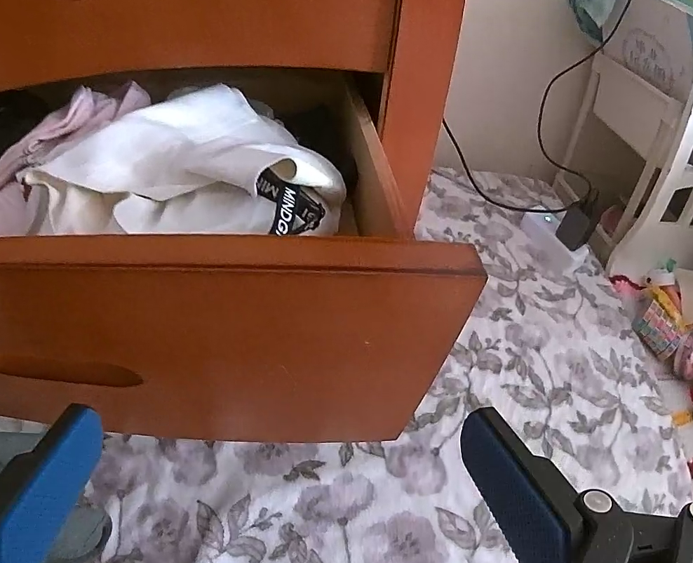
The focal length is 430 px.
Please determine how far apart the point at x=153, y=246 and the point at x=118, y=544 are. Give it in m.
Looks like 0.28 meters.

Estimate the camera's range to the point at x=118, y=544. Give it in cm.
Around 27 centimeters.

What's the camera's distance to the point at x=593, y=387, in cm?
About 45 centimeters from the camera.

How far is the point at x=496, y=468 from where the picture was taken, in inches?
Depth: 4 inches.

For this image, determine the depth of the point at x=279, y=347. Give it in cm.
It's roughly 17 centimeters from the lens.

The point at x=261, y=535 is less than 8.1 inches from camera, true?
No

